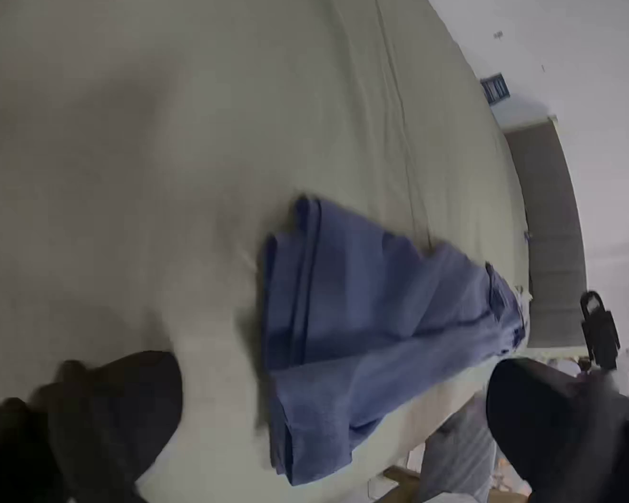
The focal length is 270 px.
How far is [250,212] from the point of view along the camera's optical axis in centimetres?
13.4

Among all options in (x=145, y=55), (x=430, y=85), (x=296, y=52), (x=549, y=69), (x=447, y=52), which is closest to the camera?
(x=145, y=55)

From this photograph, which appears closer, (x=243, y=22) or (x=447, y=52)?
(x=243, y=22)

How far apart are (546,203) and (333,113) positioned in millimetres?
1222

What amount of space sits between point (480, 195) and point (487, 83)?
997mm

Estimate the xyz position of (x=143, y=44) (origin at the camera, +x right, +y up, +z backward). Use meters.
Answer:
(-0.089, 0.100, -0.090)

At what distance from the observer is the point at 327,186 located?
0.557 ft

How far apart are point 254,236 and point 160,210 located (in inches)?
1.93

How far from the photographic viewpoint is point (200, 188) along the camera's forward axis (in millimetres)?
117

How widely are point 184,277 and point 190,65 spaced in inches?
4.18

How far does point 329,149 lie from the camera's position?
0.567 ft

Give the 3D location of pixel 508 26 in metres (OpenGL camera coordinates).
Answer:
(0.750, 0.881, -0.608)

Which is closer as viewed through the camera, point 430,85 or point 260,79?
point 260,79

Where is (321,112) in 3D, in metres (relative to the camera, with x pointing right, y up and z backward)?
(0.004, 0.095, -0.168)

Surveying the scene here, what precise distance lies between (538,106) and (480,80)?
1.288 ft

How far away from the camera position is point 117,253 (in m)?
0.09

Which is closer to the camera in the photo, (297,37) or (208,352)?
(208,352)

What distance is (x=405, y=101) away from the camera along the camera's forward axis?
25.7 centimetres

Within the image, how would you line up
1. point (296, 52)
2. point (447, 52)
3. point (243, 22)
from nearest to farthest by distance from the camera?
point (243, 22) → point (296, 52) → point (447, 52)

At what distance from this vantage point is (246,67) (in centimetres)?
13.0

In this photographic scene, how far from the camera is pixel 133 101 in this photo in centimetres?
9.3

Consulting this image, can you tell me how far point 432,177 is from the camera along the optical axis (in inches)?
11.08

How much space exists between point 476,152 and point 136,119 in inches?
23.57
